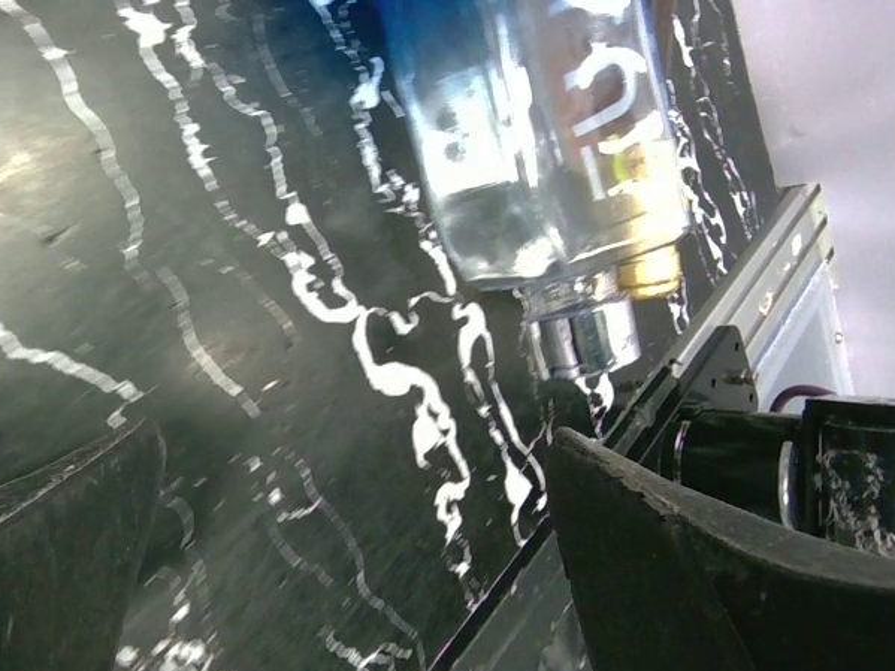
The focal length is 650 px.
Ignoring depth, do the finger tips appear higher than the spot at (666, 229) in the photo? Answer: No.
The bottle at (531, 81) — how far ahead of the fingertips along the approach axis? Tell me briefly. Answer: Looks like 0.094 metres.
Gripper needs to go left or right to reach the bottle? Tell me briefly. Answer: Confirmed: right.
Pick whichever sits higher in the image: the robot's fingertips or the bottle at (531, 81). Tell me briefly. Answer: The bottle at (531, 81) is higher in the image.
